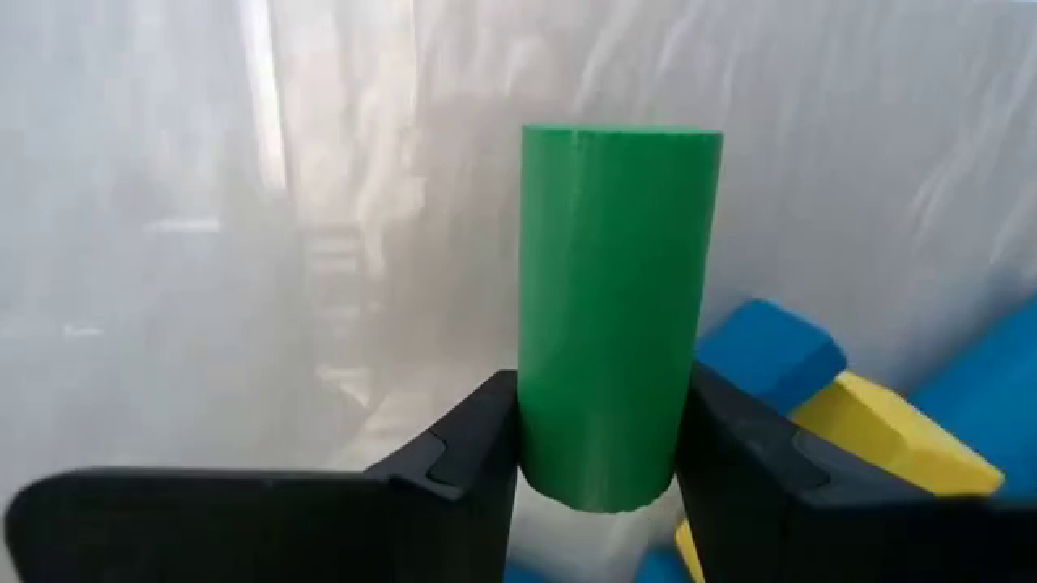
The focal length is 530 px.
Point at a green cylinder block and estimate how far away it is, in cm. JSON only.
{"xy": [619, 308], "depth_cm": 7.2}
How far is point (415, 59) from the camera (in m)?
0.108
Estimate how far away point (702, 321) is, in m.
0.129
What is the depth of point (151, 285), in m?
0.114
